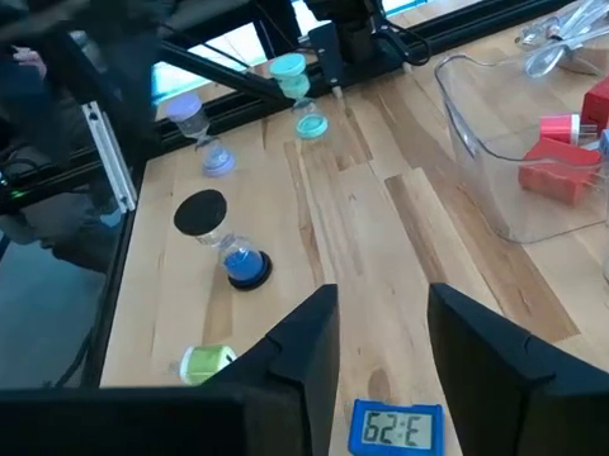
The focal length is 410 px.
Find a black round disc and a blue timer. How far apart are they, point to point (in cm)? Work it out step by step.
Black round disc: at (201, 210), depth ≈ 34.2 cm
Blue timer: at (399, 431), depth ≈ 27.4 cm
Gap across the image ≈ 21.8 cm
Depth gap = 34.2 - 27.4 = 6.8 cm
Distance = √(gap across the image² + depth gap²) = √(21.8² + 6.8²) = 22.8 cm
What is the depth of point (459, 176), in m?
0.43
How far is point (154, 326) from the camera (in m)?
0.41
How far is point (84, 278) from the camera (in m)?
1.73
